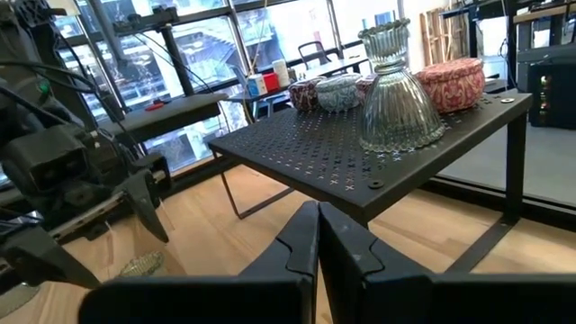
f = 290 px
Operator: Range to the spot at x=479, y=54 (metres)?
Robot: ~3.397 metres
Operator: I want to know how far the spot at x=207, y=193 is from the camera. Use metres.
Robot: ~0.616 metres
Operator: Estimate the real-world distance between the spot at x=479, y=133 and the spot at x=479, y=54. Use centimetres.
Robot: ~396.4 centimetres
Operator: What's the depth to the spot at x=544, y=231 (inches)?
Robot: ~11.3 inches
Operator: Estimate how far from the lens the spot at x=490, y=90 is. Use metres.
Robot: ~3.028 metres
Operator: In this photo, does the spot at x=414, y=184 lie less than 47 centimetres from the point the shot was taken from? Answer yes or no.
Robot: Yes
